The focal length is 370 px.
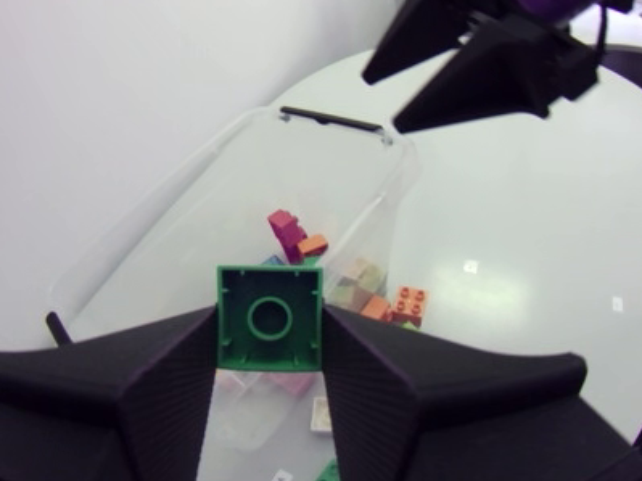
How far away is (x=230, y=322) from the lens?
10.8cm

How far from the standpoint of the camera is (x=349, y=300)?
0.994ft

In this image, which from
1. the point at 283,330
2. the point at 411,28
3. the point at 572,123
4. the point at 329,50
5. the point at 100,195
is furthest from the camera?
the point at 329,50

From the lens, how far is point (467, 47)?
0.484ft

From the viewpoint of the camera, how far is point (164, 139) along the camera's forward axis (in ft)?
1.738

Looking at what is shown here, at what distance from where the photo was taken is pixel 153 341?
6.2cm

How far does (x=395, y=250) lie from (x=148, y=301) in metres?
0.276

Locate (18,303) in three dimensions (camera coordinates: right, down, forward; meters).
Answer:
(-0.399, 0.094, 0.360)

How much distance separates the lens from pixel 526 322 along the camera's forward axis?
332 millimetres

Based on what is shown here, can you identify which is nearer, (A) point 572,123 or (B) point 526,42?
(B) point 526,42

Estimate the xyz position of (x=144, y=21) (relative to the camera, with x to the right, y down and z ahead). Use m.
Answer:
(-0.255, -0.328, 0.426)

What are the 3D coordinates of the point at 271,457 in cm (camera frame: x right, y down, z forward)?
(-3.9, 20.2, 29.4)

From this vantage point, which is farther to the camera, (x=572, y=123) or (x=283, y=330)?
(x=572, y=123)

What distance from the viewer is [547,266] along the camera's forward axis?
0.366 m

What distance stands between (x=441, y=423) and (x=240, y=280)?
0.076 metres

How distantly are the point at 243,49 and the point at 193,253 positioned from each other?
0.480 meters

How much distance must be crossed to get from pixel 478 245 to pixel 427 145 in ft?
0.671

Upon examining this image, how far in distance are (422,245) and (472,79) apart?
0.938 feet

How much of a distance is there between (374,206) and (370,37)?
1116mm

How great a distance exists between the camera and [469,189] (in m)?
0.466

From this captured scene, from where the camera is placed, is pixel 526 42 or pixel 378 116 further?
pixel 378 116

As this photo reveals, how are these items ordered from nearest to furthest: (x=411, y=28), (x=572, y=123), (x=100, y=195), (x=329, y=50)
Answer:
(x=411, y=28)
(x=100, y=195)
(x=572, y=123)
(x=329, y=50)

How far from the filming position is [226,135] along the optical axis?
33.4cm
